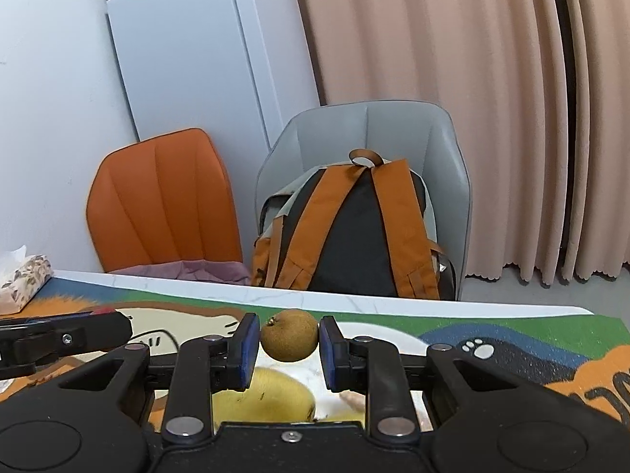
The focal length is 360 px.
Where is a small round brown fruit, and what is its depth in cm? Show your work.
Location: (288, 335)
Opposite edges: (289, 308), (289, 363)
Size in pixels = 363 − 308 = 55 px
True size ≈ 2.0 cm
Depth = focal length × true size ÷ size in pixels = 360 × 2.0 ÷ 55 = 13.1 cm
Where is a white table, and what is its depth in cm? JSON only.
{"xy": [329, 296], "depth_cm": 41.7}
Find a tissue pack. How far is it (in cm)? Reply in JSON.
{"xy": [18, 284], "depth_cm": 52.2}
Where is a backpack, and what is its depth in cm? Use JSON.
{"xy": [353, 236], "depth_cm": 61.5}
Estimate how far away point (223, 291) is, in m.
0.471
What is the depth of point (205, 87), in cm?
97.9
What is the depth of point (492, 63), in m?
1.031
